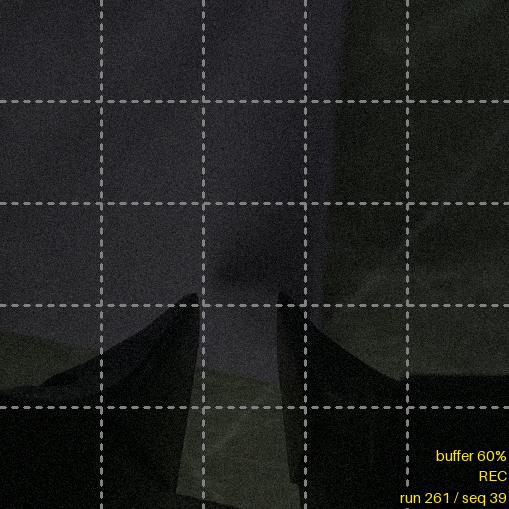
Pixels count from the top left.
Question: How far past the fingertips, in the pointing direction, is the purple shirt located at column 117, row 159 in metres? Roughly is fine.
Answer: 0.03 metres

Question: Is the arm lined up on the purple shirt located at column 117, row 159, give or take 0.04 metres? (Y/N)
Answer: N

